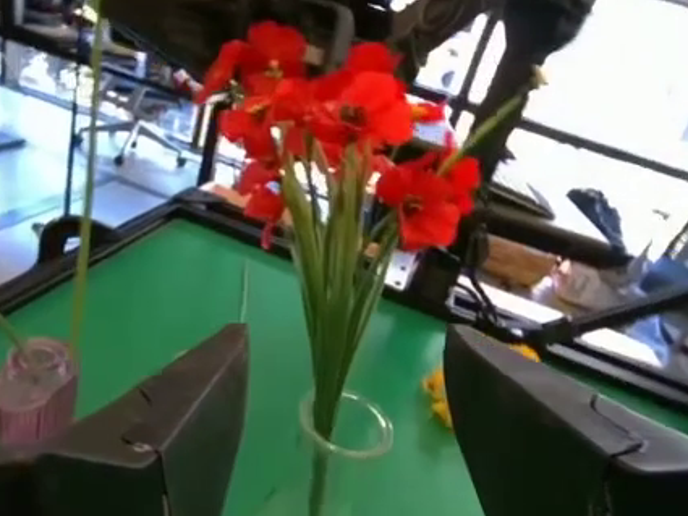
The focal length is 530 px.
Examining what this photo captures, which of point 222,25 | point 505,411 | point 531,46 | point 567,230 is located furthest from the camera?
point 567,230

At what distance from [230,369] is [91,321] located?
1.461ft

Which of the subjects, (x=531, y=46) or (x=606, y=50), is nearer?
(x=531, y=46)

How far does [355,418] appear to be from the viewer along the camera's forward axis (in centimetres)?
26.4

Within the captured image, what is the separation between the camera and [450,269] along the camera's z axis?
680 mm

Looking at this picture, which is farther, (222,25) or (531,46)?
(531,46)

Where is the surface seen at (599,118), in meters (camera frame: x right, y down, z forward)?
(1.595, -0.875, 3.439)

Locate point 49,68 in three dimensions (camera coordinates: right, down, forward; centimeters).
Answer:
(-199.7, -128.5, 335.7)

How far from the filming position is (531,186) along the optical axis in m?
1.203

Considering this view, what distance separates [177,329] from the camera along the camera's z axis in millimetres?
501

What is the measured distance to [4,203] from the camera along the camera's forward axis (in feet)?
7.839

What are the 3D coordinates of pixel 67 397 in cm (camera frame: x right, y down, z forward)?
(-17.6, 8.9, 31.7)

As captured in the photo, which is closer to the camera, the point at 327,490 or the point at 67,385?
the point at 327,490

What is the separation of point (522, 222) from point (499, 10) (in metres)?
0.621

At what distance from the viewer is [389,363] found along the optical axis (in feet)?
1.860

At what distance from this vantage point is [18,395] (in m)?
0.292

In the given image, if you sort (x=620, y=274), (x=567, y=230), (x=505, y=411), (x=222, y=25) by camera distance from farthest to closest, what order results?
(x=620, y=274)
(x=567, y=230)
(x=222, y=25)
(x=505, y=411)

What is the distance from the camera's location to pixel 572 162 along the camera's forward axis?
3552 mm

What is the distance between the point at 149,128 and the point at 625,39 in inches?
119.90

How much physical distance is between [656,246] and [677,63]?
3.843 feet

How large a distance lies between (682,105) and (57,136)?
153.18 inches

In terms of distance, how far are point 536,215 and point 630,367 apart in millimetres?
425

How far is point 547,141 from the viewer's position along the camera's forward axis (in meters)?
3.553
